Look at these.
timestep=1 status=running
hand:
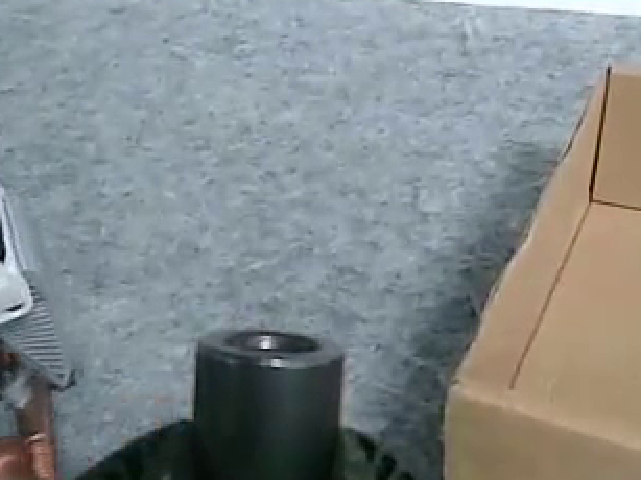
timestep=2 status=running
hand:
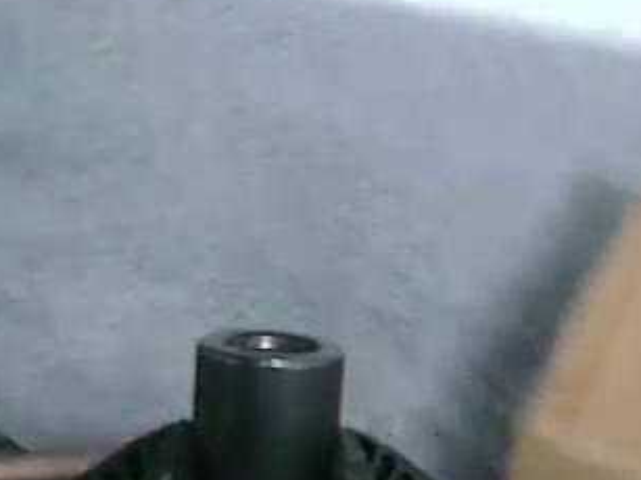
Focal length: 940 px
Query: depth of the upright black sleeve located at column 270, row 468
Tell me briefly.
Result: Around 0.12 metres.
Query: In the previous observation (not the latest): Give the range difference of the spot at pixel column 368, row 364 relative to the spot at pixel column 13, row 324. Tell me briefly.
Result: Approximately 0.04 metres.
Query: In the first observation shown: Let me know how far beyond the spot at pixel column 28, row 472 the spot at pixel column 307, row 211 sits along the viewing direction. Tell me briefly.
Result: 0.10 metres more distance.
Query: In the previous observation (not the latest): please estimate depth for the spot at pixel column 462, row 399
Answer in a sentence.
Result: The depth is 0.19 metres.
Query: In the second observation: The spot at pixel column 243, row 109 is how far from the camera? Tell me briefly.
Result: Depth: 0.40 metres.
